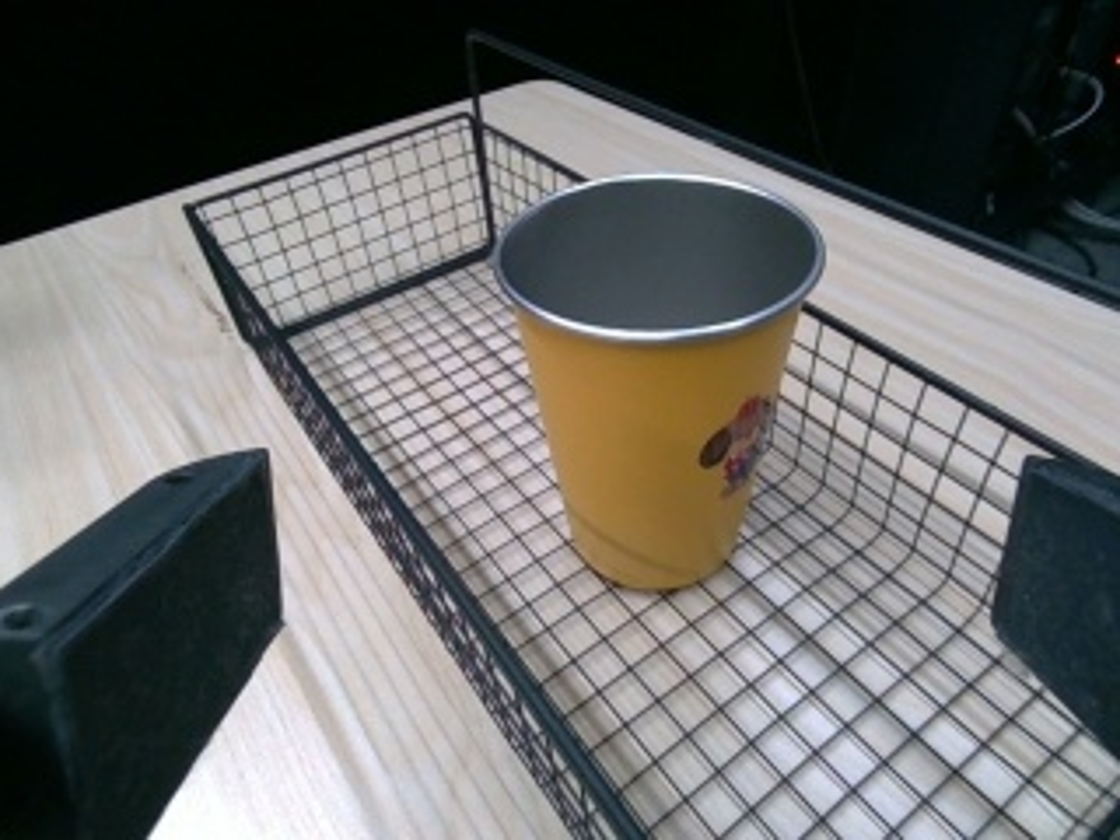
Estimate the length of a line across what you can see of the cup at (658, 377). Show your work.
Actual size ≈ 7.0 cm
Endpoints: (524, 336), (772, 412)
Apparent size = √((772 − 524)² + (412 − 336)²) = 259 px
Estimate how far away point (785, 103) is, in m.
1.638
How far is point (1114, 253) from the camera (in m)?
1.588
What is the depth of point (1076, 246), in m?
1.617
